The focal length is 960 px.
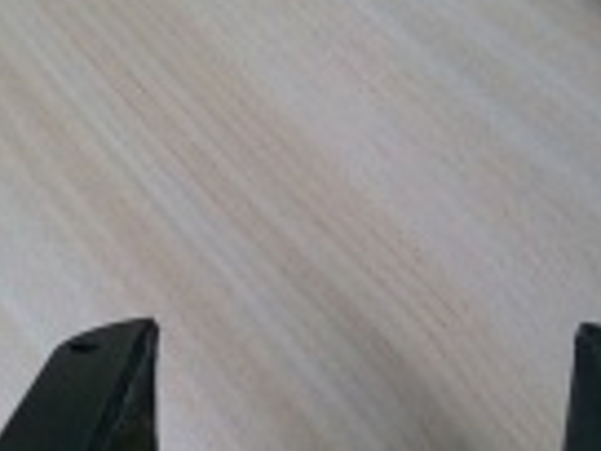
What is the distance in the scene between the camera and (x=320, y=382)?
5.80 inches

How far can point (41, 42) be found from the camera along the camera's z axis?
0.180 m

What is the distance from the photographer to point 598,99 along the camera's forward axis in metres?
0.156

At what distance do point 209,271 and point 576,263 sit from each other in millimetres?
58

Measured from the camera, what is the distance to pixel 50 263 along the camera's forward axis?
16.3 cm

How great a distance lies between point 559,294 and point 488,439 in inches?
0.97

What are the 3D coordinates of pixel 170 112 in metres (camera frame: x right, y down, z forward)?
(-0.023, -0.019, 0.170)

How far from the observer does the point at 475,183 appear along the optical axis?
155 mm

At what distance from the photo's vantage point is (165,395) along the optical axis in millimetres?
151

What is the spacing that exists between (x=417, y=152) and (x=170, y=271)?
0.045m

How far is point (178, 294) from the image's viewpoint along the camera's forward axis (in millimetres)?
157

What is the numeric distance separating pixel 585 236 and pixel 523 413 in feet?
0.095

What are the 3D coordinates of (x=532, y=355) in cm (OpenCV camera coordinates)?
(3.4, 2.0, 14.3)

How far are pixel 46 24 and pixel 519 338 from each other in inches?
4.07

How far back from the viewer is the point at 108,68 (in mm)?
175

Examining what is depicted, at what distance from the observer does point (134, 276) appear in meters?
0.160

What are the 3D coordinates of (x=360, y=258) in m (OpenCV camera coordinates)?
(0.009, 0.006, 0.154)
